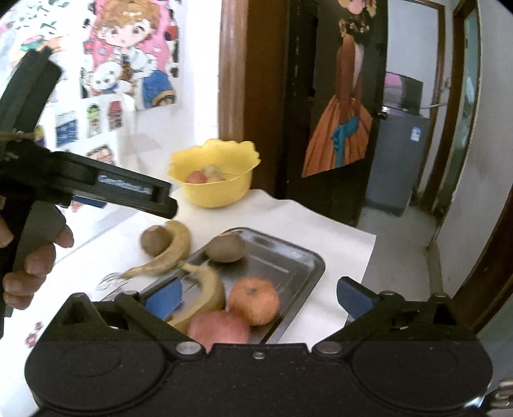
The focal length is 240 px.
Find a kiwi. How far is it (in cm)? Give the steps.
Position in the image: (224, 248)
Edge pixels: (204, 249), (245, 247)
Size in the image = √((245 − 204)² + (249 − 247)²) = 41 px
Real size ≈ 7.1 cm
Depth = focal length × real size / size in the image = 240 × 7.1 / 41 = 41.6 cm
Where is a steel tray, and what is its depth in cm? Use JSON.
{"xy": [298, 263], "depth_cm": 39.9}
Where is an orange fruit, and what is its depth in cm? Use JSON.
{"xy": [255, 304], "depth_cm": 27.4}
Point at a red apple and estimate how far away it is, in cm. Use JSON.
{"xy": [218, 330], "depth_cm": 22.8}
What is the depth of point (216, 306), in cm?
29.9
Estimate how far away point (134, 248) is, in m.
0.419
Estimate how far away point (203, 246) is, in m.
0.417
